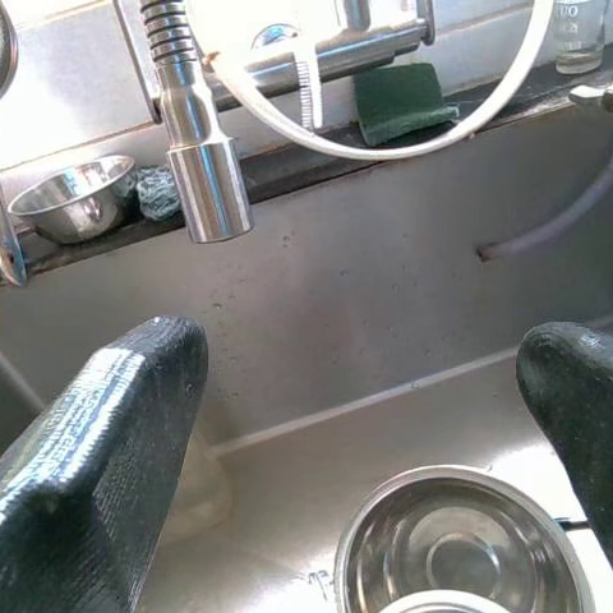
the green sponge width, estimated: 62 millimeters
